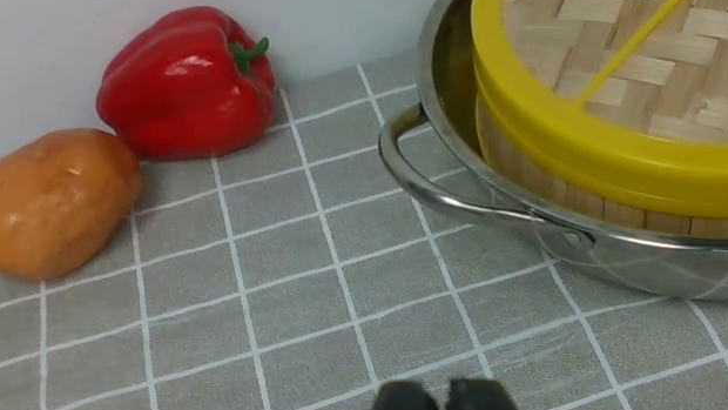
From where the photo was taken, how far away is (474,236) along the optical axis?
1.652ft

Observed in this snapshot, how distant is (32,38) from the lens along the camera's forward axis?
1.851ft

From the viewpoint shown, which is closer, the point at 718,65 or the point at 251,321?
the point at 718,65

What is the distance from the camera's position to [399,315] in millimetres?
477

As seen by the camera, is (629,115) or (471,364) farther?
(471,364)

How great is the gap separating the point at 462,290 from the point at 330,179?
108 millimetres

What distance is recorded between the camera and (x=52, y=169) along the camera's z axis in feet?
1.67

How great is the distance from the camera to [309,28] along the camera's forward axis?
0.60 m

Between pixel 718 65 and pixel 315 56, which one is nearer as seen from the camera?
pixel 718 65

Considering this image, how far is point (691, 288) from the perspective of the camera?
43.2 cm

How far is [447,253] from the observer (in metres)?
0.50

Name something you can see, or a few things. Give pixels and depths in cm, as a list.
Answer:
- pot (718, 266): 41.0 cm

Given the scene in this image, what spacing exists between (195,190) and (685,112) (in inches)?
10.43

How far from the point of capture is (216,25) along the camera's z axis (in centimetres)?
55.4

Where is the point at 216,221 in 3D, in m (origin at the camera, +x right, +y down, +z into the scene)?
(-0.075, 0.008, 0.543)

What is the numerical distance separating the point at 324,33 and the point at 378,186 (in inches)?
4.60

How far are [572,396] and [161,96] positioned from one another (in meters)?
0.26

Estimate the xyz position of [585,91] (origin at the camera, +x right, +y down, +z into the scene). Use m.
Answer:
(0.090, -0.046, 0.426)
